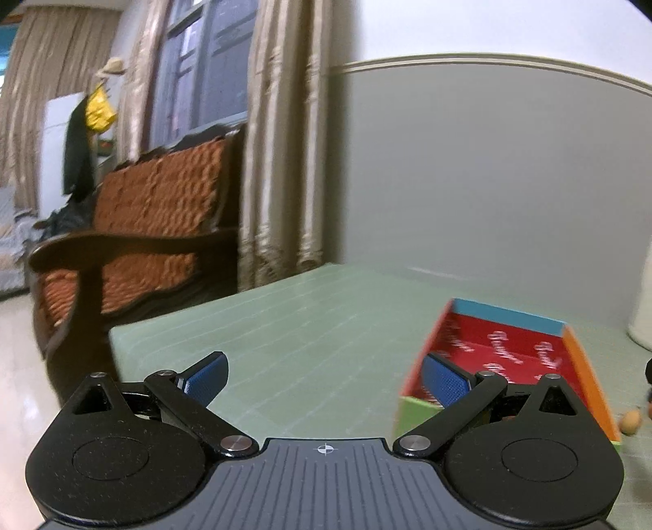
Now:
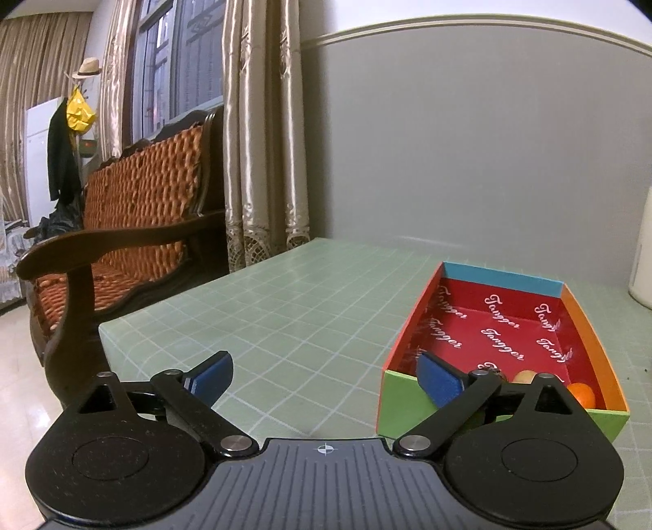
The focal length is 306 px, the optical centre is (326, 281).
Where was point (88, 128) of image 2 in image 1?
[107, 127]
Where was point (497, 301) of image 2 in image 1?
[503, 337]
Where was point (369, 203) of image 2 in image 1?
[382, 233]
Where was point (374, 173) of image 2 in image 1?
[390, 204]
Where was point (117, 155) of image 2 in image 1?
[134, 159]
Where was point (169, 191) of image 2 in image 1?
[185, 202]
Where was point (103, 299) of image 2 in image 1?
[110, 302]
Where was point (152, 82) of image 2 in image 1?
[174, 89]
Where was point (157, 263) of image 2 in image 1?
[167, 272]
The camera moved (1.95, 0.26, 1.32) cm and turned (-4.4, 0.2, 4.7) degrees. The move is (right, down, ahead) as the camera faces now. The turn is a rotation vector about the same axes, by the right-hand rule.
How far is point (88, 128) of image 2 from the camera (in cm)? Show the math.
Match in image 1: (107, 127)
Lens distortion: too large to triangulate
Depth ≈ 148.6 cm
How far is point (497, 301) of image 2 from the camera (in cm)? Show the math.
Match in image 1: (503, 337)
Lens distortion: too large to triangulate
Depth ≈ 33.8 cm
